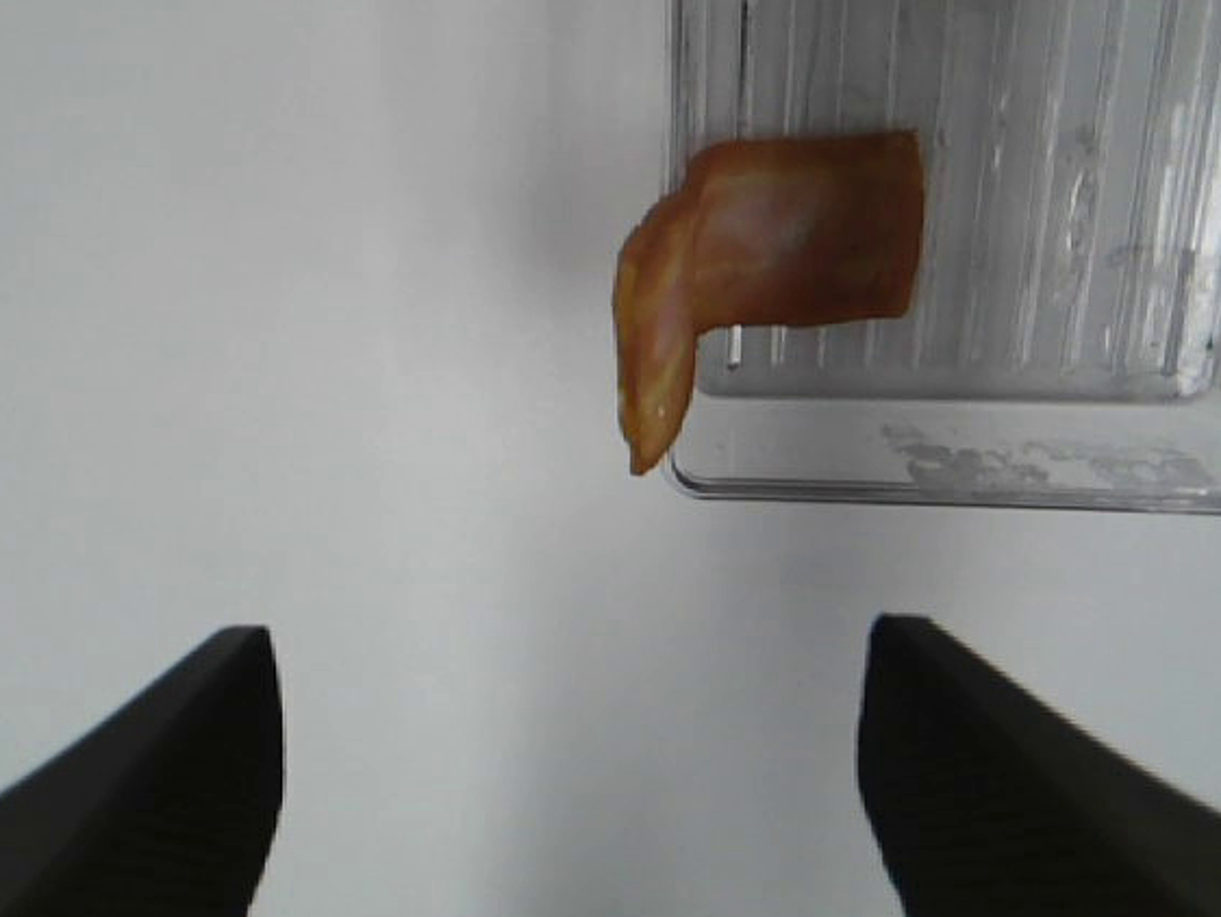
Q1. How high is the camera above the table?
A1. 251 millimeters

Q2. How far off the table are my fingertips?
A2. 145 millimeters

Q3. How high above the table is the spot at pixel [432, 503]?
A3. 0 millimeters

